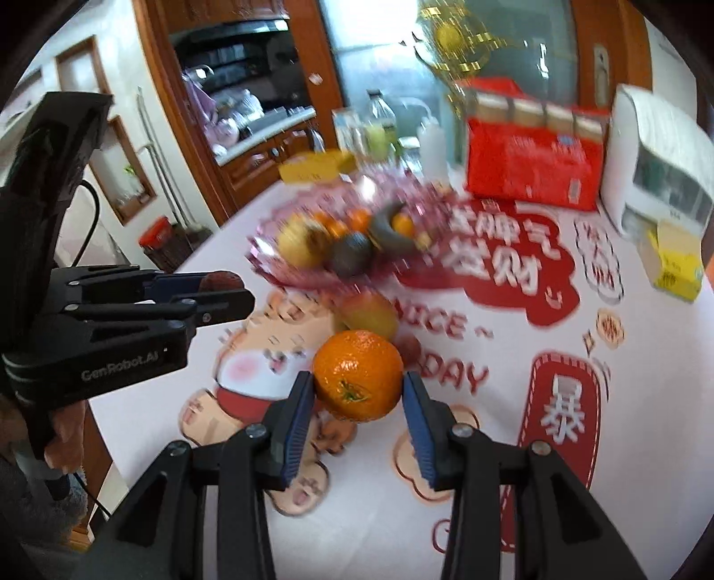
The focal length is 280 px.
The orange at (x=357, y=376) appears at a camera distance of 4.3 in.
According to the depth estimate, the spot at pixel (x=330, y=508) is 7.6 in from the camera.
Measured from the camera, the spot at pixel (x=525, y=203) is 16.7 in away.
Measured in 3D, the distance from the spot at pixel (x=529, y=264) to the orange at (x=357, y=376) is 13.3 in.
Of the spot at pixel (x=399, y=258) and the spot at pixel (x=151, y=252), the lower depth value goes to the spot at pixel (x=399, y=258).
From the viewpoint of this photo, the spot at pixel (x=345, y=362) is 4.4 in away.
